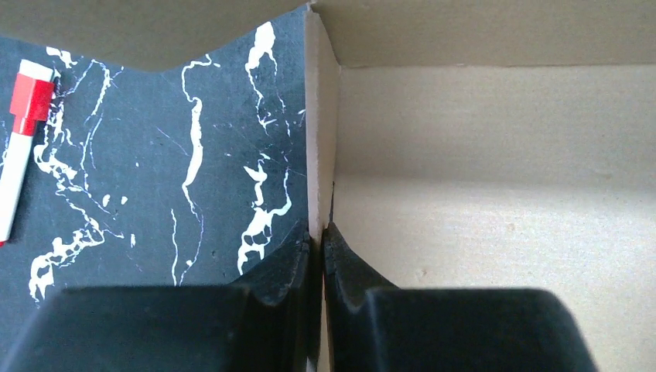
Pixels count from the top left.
Viewed in portrait after an anticlockwise quarter-turn, does the red-capped white marker at (35, 87) lie toward the top or bottom?

bottom

Should the camera pan left to bring the box at (481, 100) to the centre of the shot?

no

